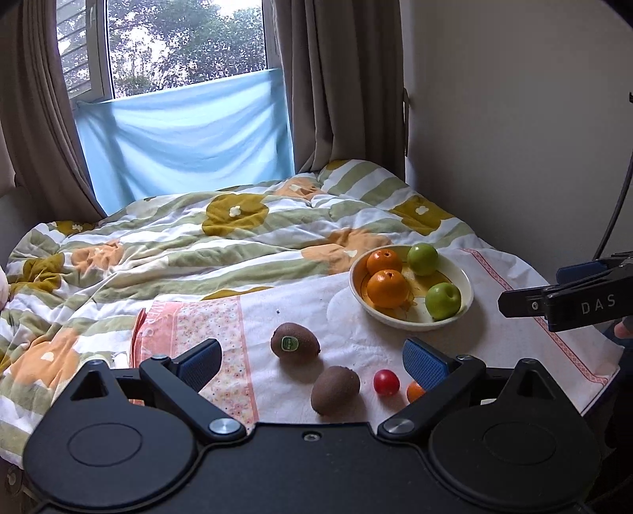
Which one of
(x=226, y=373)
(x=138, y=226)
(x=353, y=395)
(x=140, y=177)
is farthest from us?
(x=140, y=177)

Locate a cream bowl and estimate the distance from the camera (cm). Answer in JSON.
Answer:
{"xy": [464, 280], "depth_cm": 43.6}

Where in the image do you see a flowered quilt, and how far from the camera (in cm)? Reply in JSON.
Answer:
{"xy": [197, 245], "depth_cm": 94.0}

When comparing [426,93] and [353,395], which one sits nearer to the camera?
[353,395]

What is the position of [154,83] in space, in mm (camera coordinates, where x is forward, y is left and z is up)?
(1135, 822, 1000)

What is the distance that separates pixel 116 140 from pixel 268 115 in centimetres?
84.7

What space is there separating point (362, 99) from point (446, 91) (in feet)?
1.37

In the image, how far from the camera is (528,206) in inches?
32.14

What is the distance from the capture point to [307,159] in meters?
1.40

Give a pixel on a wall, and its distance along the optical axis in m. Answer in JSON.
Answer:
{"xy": [514, 138], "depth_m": 0.780}

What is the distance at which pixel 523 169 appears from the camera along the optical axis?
2.593 feet

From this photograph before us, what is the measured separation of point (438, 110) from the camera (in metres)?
1.12

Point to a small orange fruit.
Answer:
[414, 391]

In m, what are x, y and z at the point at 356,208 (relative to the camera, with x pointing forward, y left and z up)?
(1.017, -0.158, 0.232)

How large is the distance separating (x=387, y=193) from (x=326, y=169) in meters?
0.35

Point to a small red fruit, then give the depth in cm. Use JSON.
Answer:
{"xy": [385, 381], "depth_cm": 31.5}

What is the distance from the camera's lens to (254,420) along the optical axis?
1.004 feet

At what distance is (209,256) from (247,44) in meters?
1.18

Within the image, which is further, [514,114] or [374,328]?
[514,114]

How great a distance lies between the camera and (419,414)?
0.216 feet

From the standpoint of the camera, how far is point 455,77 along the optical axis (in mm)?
929

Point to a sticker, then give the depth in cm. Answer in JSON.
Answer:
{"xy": [294, 342], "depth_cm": 35.3}

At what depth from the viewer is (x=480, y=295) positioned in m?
0.45
